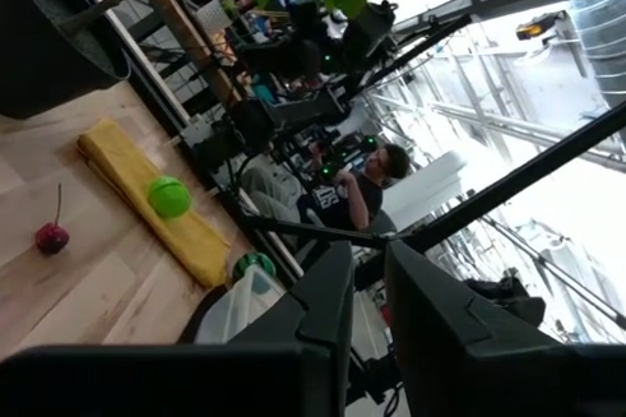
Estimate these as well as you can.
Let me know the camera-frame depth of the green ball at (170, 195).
About 49.8 centimeters.

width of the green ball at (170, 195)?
I'd estimate 4.5 centimeters.

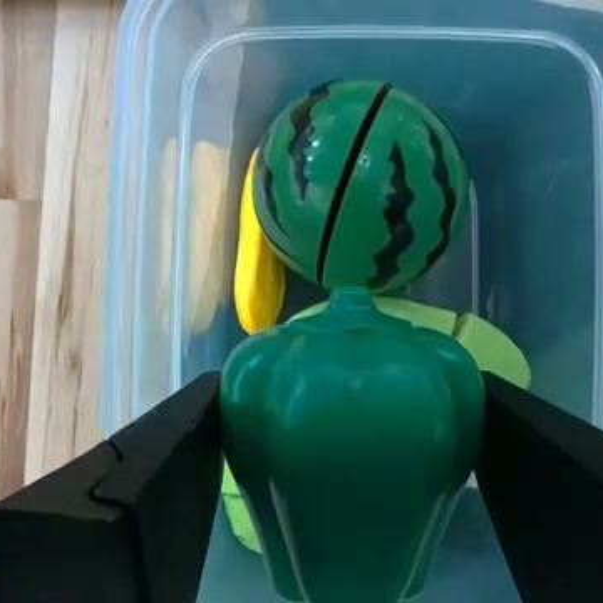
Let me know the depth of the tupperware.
About 14.3 centimeters.

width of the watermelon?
I'd estimate 5.7 centimeters.

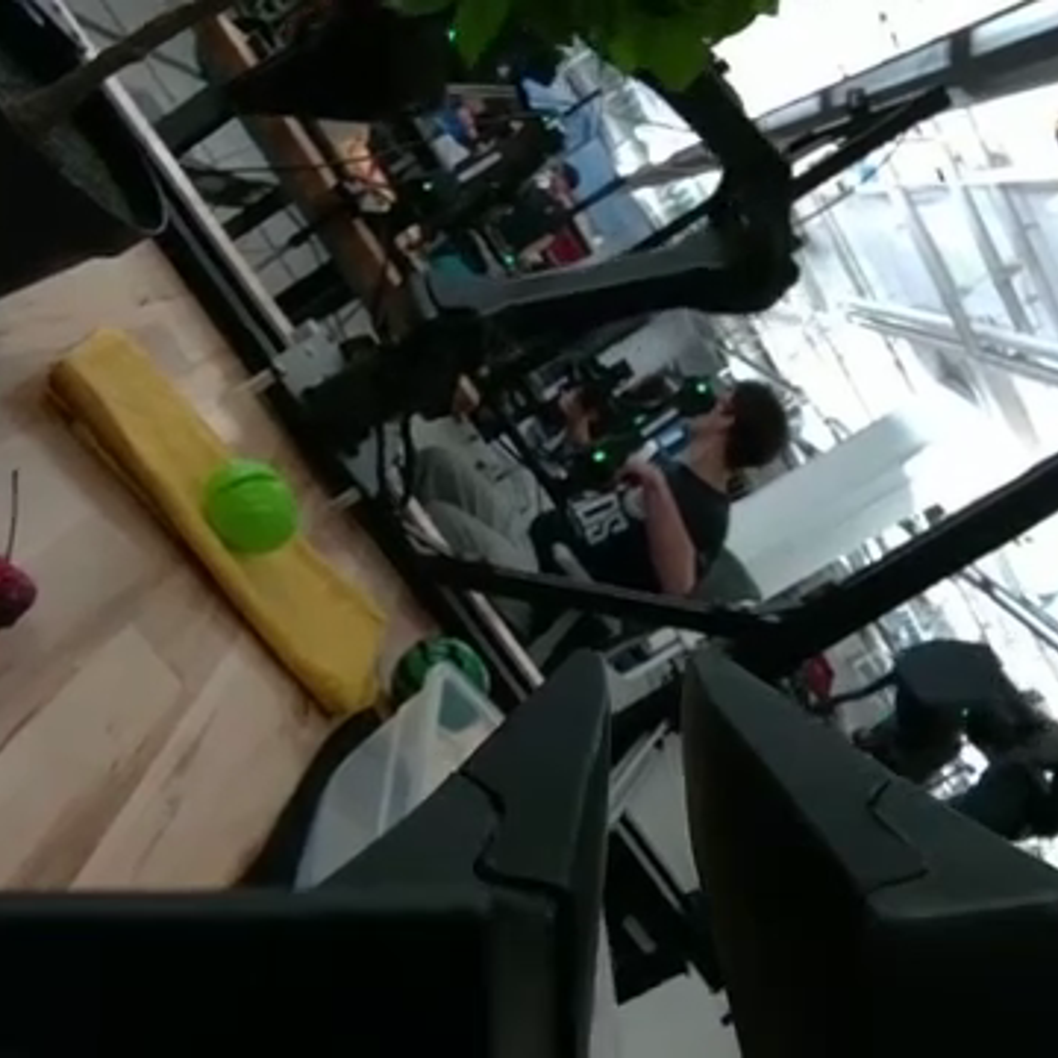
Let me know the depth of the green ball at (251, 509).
About 50.2 centimeters.

